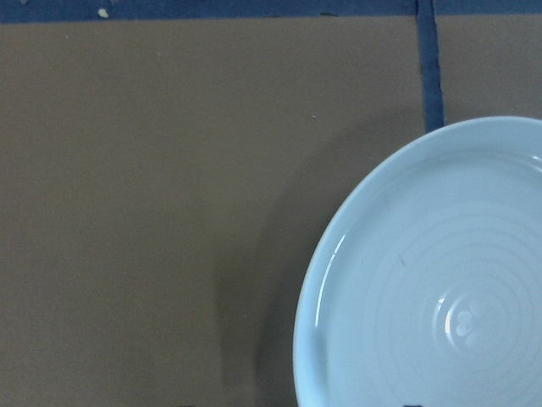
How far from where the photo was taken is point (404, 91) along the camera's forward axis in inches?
6.91

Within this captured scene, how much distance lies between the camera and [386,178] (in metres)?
0.166

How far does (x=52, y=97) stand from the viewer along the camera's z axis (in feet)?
0.498

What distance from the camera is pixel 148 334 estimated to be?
0.525ft

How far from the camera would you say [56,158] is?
6.02 inches

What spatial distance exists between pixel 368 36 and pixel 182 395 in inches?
6.76

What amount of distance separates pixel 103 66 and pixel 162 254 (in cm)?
7.8

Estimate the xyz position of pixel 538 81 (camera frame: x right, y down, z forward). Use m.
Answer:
(0.127, -0.059, 0.186)

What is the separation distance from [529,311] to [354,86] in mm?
131

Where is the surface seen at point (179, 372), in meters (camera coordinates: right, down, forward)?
(-0.038, 0.069, 0.162)

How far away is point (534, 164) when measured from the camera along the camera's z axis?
0.578ft

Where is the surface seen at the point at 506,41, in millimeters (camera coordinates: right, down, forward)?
(110, -77, 183)

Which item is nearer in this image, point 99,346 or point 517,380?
point 99,346

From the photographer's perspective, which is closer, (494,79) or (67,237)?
(67,237)

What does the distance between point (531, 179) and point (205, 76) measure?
0.151m

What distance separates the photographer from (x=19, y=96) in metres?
0.150

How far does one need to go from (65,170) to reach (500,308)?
7.72 inches

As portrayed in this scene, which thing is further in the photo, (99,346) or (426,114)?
(426,114)

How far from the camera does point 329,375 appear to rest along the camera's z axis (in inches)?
6.52

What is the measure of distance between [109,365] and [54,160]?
8.4 cm

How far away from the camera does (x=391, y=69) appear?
0.174 meters
